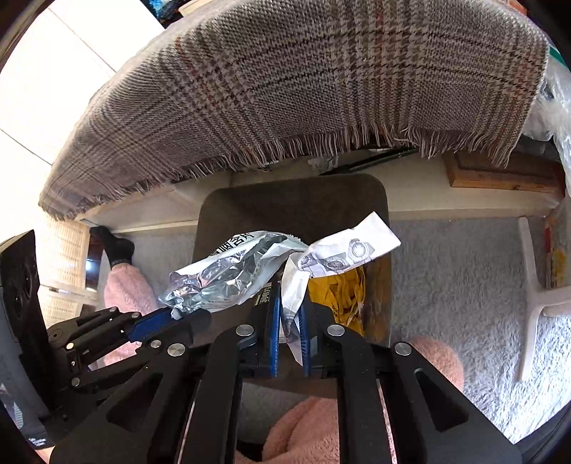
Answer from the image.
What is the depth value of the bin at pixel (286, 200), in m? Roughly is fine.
0.20 m
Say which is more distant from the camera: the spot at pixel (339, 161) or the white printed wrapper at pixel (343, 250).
The spot at pixel (339, 161)
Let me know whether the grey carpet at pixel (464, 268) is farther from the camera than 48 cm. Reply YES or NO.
NO
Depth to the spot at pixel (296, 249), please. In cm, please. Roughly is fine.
14 cm
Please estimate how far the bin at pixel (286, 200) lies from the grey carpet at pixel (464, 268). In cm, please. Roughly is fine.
36 cm
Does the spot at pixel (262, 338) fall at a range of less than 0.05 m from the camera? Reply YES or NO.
NO
